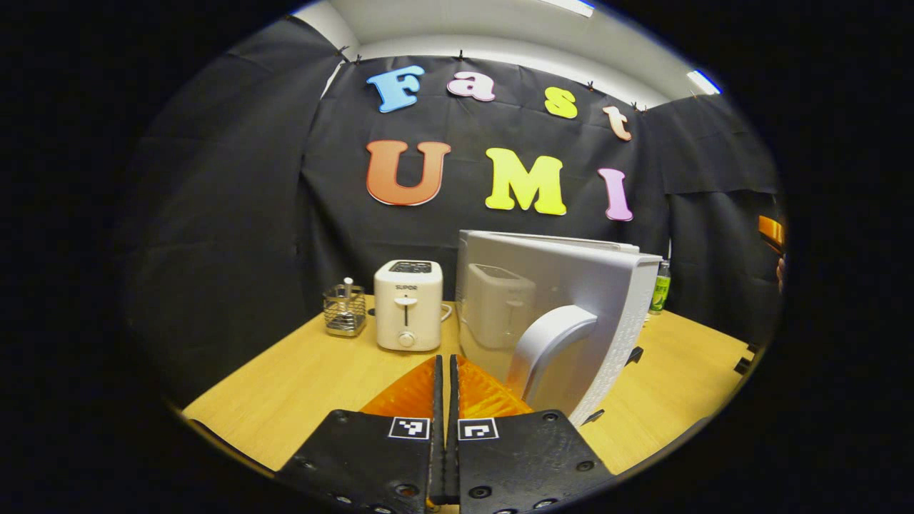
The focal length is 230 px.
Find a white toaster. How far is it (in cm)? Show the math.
Location: (408, 279)
Endpoints: (375, 305), (440, 305)
Span in the image = 440 - 375 = 65 px
Physical span ≈ 11.6 cm
Distance from the camera = focal length * physical span / span in the image = 230 * 11.6 / 65 = 41.0 cm
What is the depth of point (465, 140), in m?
0.804
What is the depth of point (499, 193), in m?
0.827
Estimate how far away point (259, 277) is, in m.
0.543
